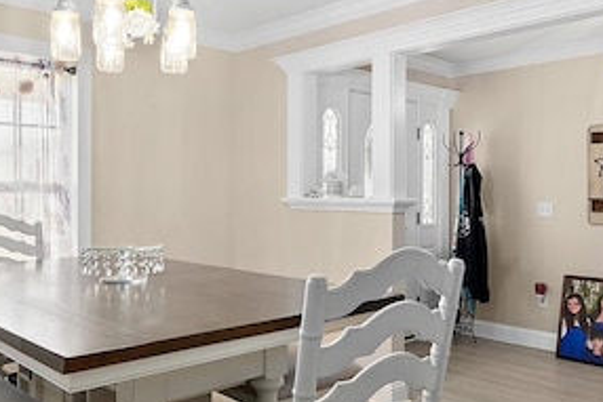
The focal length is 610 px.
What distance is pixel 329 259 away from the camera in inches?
152

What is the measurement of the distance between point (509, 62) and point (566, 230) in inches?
55.9

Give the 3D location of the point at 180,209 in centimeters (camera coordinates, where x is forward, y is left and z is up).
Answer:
(413, 83, -6)

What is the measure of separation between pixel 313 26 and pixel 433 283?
292cm

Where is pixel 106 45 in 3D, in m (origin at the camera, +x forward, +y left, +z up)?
(1.99, 0.63, 0.50)

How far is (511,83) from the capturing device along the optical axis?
197 inches

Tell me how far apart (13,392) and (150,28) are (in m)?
1.21

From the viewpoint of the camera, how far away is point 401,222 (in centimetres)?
360

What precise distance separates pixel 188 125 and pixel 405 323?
3160mm

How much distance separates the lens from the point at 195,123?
4.21m

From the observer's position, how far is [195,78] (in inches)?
166

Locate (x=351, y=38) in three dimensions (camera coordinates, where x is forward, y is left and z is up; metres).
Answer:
(3.75, -0.29, 0.97)

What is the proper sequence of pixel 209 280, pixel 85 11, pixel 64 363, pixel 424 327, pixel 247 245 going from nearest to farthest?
pixel 64 363 → pixel 424 327 → pixel 209 280 → pixel 85 11 → pixel 247 245

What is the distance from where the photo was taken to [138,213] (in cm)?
390

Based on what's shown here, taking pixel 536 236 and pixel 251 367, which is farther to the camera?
pixel 536 236

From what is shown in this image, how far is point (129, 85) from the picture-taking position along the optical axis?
3858 millimetres

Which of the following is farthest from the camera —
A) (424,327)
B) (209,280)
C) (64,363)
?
(209,280)

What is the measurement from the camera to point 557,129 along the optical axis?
4.72m

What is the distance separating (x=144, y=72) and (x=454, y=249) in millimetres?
2881

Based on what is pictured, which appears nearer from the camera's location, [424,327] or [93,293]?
[424,327]

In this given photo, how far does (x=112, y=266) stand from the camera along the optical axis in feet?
7.27

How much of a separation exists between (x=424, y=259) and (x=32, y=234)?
2.25 m

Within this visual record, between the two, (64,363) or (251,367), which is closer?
(64,363)
